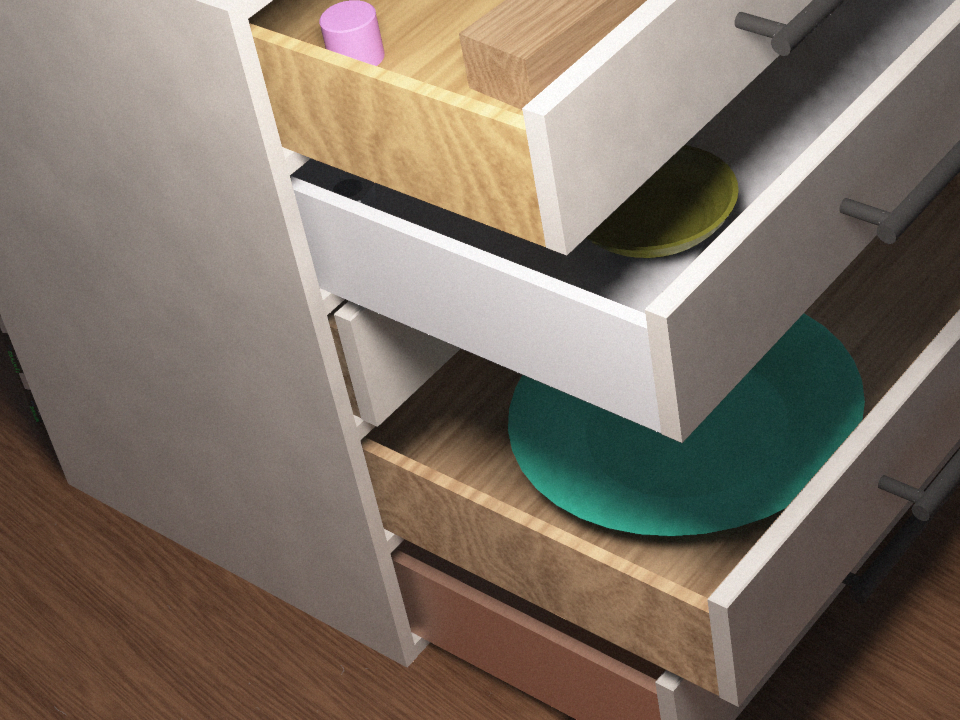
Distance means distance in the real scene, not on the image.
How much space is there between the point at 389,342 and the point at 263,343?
0.071 meters

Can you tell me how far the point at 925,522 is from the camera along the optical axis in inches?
49.52

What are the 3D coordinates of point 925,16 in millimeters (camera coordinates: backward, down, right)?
(-1226, -199, 258)

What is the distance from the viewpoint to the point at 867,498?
3.787ft

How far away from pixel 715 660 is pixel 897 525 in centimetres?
27.8

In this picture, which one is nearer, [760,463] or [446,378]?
[760,463]

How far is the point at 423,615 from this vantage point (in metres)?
1.289

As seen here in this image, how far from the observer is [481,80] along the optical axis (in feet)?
3.493

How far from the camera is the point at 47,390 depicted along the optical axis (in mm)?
1403

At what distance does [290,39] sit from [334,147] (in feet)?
0.189

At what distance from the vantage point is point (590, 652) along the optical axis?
1.193 metres

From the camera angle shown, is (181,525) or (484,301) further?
(181,525)

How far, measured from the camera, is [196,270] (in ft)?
3.833

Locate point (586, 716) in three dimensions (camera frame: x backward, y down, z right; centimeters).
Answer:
(-123.3, 20.8, 6.2)

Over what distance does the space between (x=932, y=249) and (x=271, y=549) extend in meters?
0.464

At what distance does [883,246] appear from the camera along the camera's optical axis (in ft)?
4.492

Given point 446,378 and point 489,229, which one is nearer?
point 489,229

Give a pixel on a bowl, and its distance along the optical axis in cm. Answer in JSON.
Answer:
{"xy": [671, 207], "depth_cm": 112.3}
